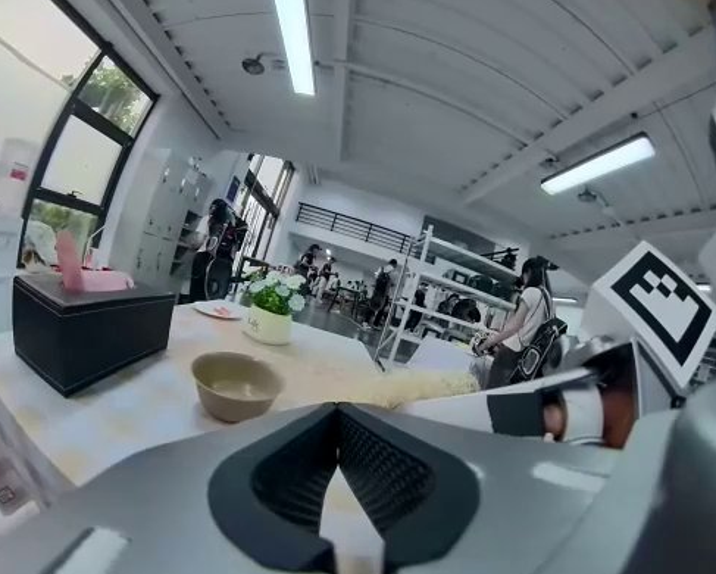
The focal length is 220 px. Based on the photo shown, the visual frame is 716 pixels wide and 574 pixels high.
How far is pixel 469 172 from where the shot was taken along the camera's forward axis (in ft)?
8.60

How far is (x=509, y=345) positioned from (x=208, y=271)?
109.51 inches

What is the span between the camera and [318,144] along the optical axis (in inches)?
113.17

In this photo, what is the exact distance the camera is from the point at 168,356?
0.27m

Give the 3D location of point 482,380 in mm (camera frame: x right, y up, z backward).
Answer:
(869, -630, -1361)

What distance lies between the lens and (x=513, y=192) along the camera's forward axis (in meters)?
2.60

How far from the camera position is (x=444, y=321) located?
2839 millimetres

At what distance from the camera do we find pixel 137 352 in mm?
211

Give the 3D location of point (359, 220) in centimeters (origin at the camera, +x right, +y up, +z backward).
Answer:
(3.6, 126.8, -411.7)

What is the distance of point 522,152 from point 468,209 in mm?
1302

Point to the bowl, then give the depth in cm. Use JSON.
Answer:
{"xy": [237, 383], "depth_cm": 26.7}

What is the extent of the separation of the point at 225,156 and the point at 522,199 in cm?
457.2

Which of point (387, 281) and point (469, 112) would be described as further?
point (387, 281)

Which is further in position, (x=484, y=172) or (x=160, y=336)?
(x=484, y=172)

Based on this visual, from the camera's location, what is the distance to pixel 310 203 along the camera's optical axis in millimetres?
4086

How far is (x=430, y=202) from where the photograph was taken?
3.12 meters

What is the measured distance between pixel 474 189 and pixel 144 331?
3512mm

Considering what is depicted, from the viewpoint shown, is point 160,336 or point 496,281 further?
point 496,281
